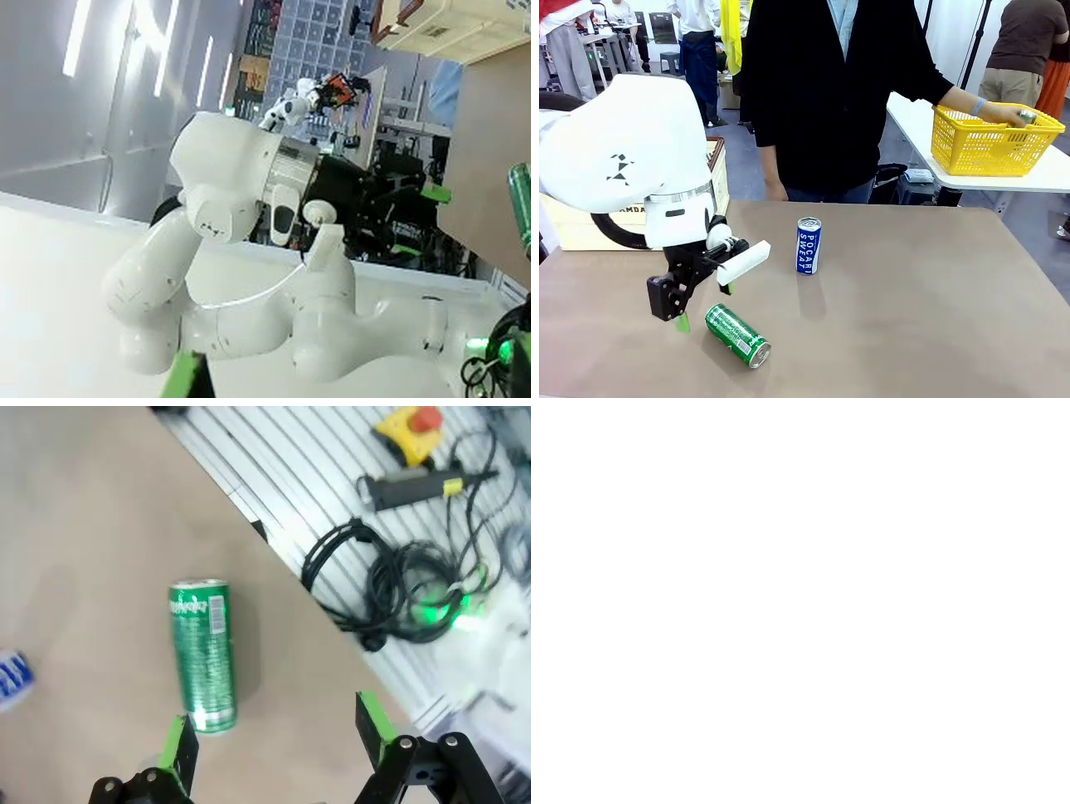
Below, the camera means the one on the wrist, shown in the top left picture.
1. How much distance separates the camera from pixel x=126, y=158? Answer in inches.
Around 175.2 in.
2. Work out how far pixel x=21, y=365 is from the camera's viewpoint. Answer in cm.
Around 201.0 cm.
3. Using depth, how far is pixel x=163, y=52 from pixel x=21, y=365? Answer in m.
Around 3.325 m.
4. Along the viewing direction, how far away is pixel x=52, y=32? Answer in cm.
Around 278.0 cm.
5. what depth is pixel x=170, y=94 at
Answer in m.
Around 5.151 m.
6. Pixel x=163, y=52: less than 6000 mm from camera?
Yes.
